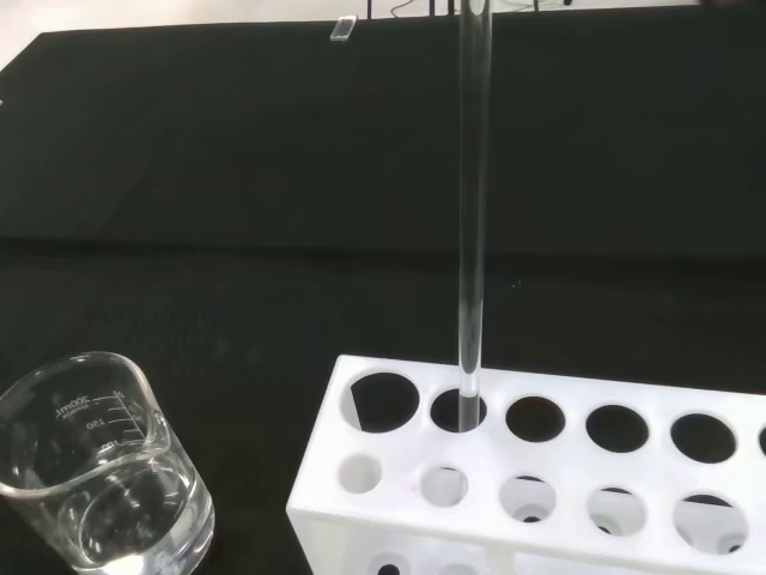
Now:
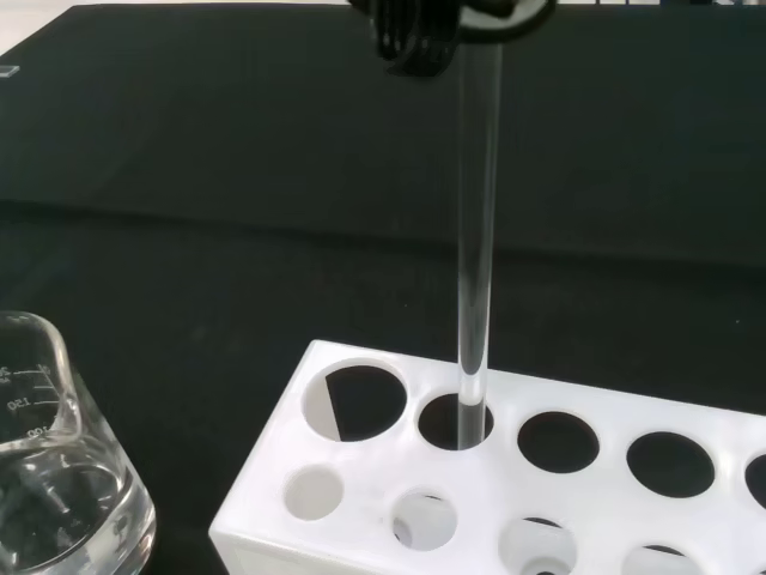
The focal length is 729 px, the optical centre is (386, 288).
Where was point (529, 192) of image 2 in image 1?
[489, 201]
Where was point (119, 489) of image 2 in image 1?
[186, 485]
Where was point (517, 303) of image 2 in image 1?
[488, 301]
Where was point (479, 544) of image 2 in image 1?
[486, 498]
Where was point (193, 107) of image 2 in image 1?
[176, 136]
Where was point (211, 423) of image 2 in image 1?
[243, 424]
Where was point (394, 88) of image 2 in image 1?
[359, 108]
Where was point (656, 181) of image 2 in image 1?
[595, 185]
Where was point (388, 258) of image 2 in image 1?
[374, 269]
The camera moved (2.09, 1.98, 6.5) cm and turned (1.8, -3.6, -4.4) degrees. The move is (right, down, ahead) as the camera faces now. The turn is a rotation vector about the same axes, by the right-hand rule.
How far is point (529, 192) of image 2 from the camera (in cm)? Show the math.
Same point in image 1: (489, 201)
Lens distortion: small
With the camera's turn undone = (489, 201) rotated by (-1.8, 3.6, 4.4) degrees = (541, 233)
Parallax in y = 233 - 192 = 41 px
Pixels from centre = 233 - 288 = -55 px
Depth = (focal length * move down - pixels from centre * move ahead) / parallax = (729 * 1.98 - (-55) * 6.5) / 41 = (1443.42 - (-357.5)) / 41 = 1800.92 / 41 = 43.9 cm
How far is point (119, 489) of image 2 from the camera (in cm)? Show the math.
Same point in image 1: (186, 485)
Lens distortion: small
With the camera's turn undone = (186, 485) rotated by (-1.8, 3.6, 4.4) degrees = (218, 492)
Parallax in x = 218 - 119 = 99 px
Pixels from centre = 218 - 386 = -168 px
Depth = (focal length * move right - pixels from centre * move ahead) / parallax = (729 * 2.09 - (-168) * 6.5) / 99 = (1523.61 - (-1092)) / 99 = 2615.61 / 99 = 26.4 cm
